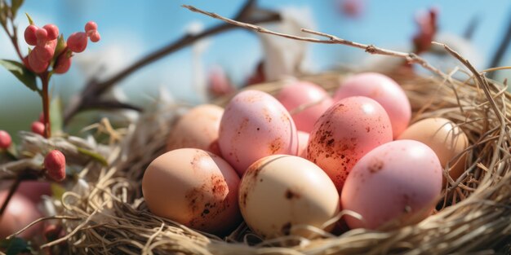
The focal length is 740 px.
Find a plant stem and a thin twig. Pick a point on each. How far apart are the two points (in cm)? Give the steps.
Plant stem: at (46, 103), depth ≈ 42.8 cm
Thin twig: at (327, 41), depth ≈ 38.9 cm
Gap across the image ≈ 16.3 cm
Depth gap = 42.8 - 38.9 = 3.9 cm
Straight-line distance = sqrt(gap across the image^2 + depth gap^2) = sqrt(16.3^2 + 3.9^2) = 16.8 cm
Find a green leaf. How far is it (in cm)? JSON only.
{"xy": [56, 115], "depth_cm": 48.7}
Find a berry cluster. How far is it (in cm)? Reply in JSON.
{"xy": [51, 49], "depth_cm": 39.6}
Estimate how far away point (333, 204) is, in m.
0.383
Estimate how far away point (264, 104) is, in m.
0.434
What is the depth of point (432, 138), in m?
0.437
